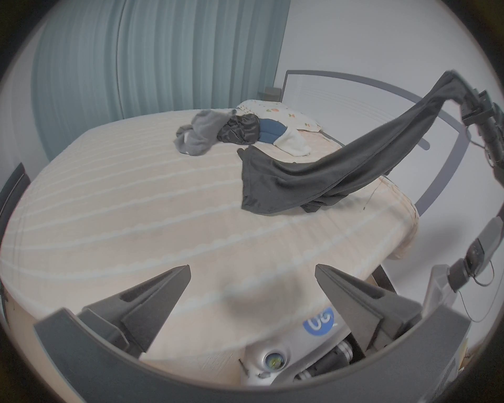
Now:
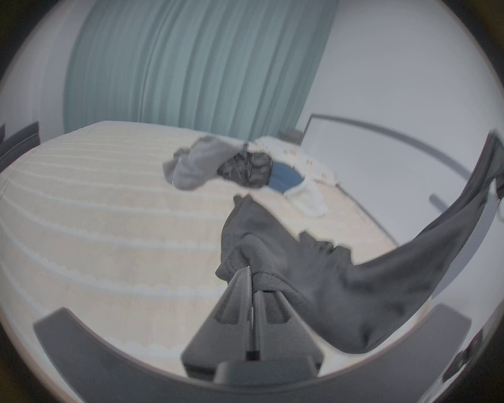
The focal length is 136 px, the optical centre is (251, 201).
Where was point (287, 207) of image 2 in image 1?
[278, 152]
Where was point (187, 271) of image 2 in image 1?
[222, 197]
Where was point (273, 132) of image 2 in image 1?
[253, 94]
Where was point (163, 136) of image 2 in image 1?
[155, 124]
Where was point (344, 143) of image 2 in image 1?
[321, 93]
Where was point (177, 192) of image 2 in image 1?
[194, 157]
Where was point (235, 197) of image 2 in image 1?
[238, 151]
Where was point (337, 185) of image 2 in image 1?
[320, 131]
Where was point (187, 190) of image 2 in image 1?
[200, 155]
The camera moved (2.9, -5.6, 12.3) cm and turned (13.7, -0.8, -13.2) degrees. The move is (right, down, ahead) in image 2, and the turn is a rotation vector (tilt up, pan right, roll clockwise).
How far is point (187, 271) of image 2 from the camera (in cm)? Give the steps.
In image 1: (222, 197)
Lens distortion: too large to triangulate
Depth by eye ≈ 17.4 cm
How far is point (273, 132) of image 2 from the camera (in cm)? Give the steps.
In image 1: (253, 94)
Lens distortion: too large to triangulate
Depth by eye ≈ 152.9 cm
